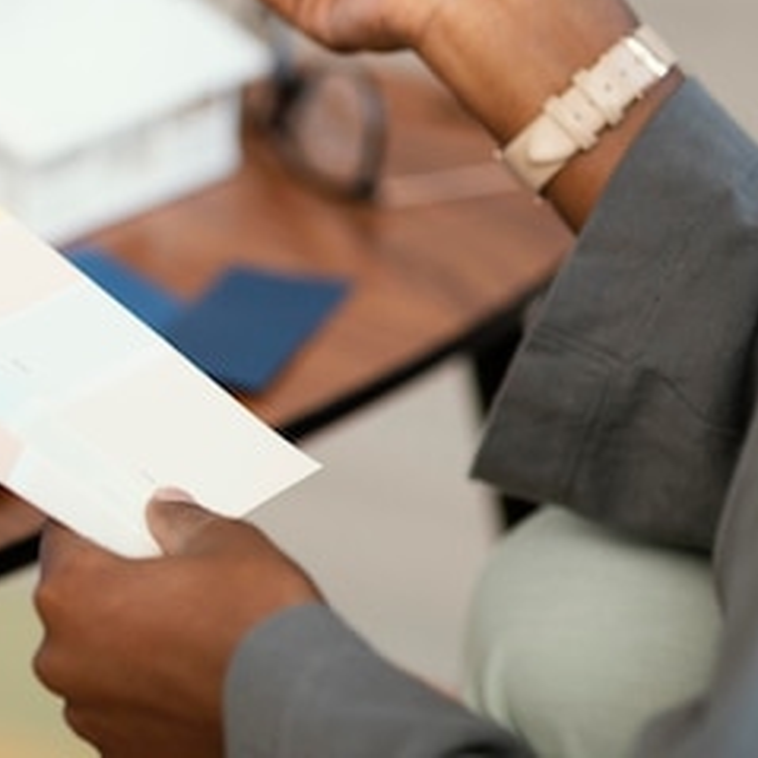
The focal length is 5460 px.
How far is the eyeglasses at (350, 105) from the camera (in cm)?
217.1
